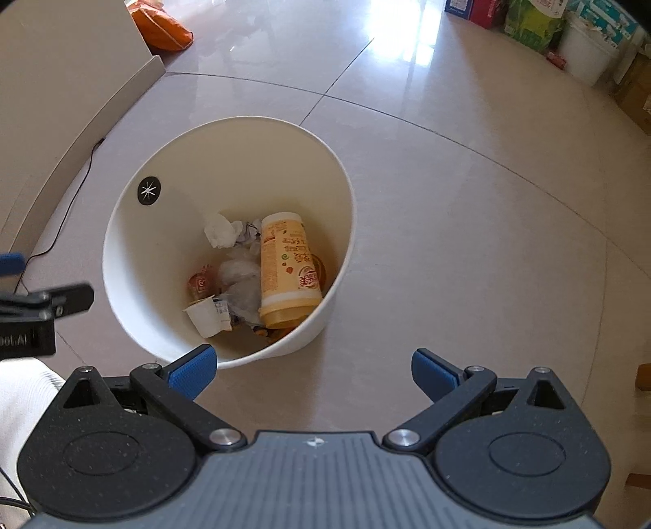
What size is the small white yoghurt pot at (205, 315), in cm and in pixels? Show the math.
Physical size ~ 4.7 cm
Edges: (203, 299), (216, 335)
Size in pixels = sqrt((216 - 203)**2 + (335 - 299)**2) = 38 px
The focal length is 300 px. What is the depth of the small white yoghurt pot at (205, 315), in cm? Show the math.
Distance = focal length * physical size / size in pixels = 300 * 4.7 / 38 = 37.1 cm
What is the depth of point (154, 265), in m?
0.30
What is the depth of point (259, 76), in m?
0.64
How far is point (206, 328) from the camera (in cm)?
34.9
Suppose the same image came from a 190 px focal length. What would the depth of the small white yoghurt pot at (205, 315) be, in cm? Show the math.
Distance = focal length * physical size / size in pixels = 190 * 4.7 / 38 = 23.5 cm
